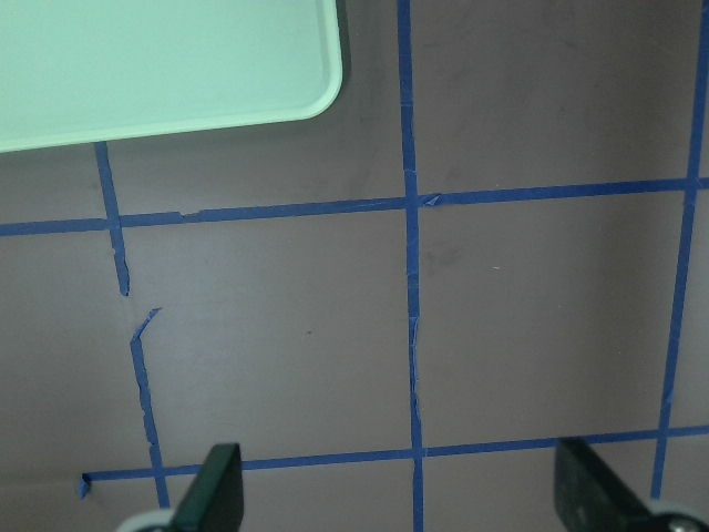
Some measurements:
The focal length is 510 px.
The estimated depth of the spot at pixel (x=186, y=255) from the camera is 425 millimeters.
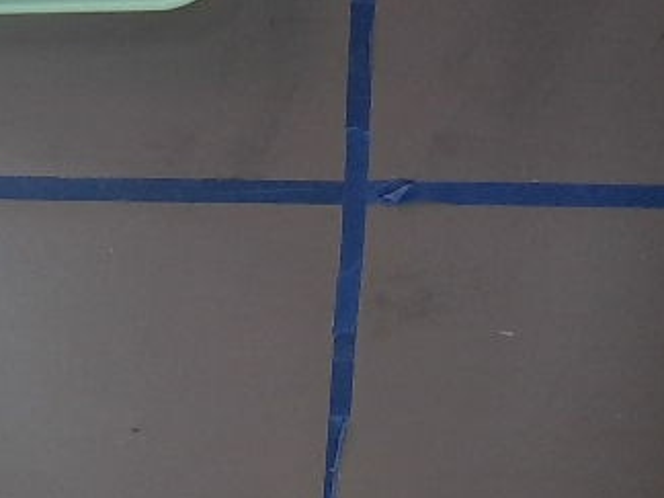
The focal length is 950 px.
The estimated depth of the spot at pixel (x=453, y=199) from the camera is 414 millimeters.
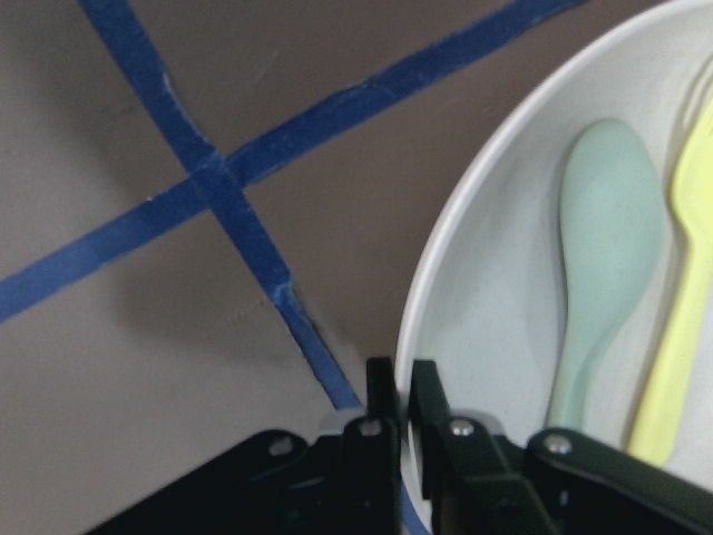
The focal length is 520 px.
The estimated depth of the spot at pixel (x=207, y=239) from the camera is 148 millimeters.
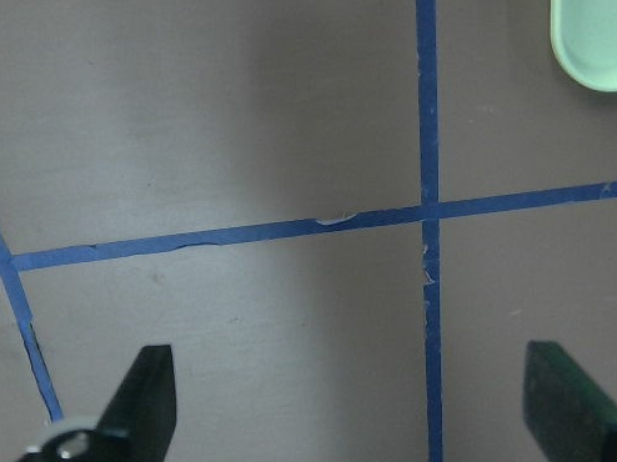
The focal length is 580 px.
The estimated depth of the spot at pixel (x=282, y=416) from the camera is 375 millimeters.
